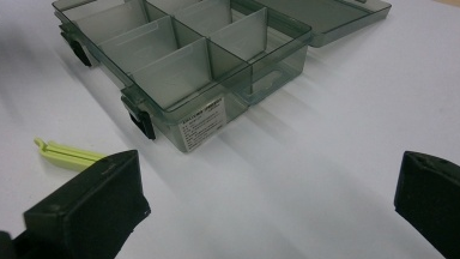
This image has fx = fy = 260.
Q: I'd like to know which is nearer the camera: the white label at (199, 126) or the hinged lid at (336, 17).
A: white label
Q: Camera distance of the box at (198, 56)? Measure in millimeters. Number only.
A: 195
